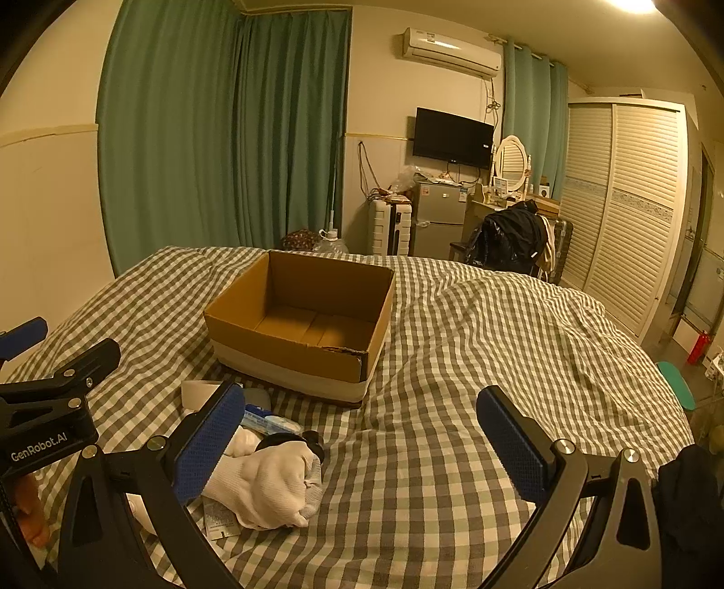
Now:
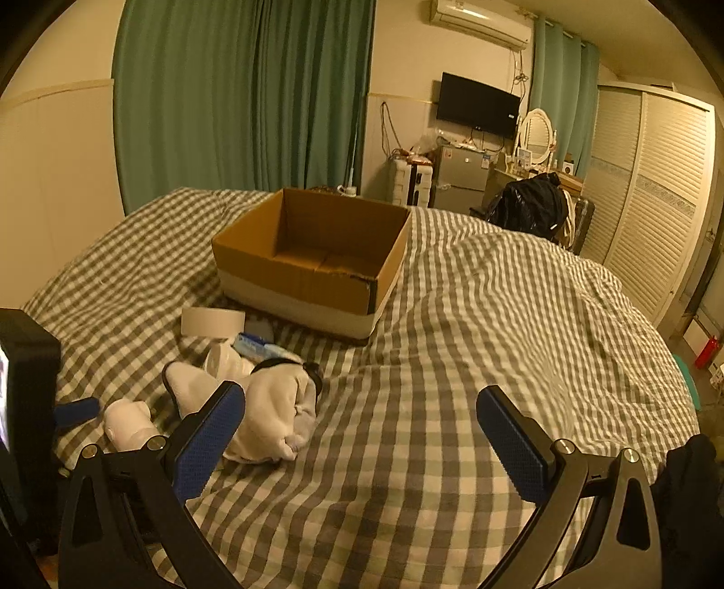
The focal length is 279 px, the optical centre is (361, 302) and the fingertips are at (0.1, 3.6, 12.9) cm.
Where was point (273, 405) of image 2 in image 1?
[284, 482]
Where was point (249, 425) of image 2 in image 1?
[264, 501]
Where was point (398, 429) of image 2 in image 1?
[398, 495]
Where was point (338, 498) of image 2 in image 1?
[351, 557]
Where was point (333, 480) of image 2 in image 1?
[345, 542]
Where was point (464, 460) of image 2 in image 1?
[458, 518]
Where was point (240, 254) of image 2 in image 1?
[232, 328]
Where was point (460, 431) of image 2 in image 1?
[452, 493]
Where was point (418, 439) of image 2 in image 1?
[417, 503]
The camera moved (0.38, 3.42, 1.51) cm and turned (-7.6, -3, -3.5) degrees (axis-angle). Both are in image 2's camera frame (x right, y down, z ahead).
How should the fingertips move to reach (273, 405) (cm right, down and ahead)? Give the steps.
Same point in image 1: (284, 482)
Lens distortion: too large to triangulate
Estimated depth ≈ 15.4 cm
Right of the camera ≈ -5.3 cm
Down from the camera ≈ 6.2 cm
Offset = (right, down, depth) - fingertips = (-5.3, 6.2, 15.4) - (0.1, 3.6, 12.9) = (-5.4, 2.6, 2.5) cm
Would closing now pinch that exact spot? no
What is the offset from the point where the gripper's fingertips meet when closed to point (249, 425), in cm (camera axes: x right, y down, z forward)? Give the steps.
Same point in image 1: (264, 501)
Lens distortion: too large to triangulate
Estimated depth ≈ 14.5 cm
Right of the camera ≈ -6.7 cm
Down from the camera ≈ 7.3 cm
Offset = (right, down, depth) - fingertips = (-6.7, 7.3, 14.5) - (0.1, 3.6, 12.9) = (-6.8, 3.7, 1.6) cm
Would closing now pinch that exact spot? no
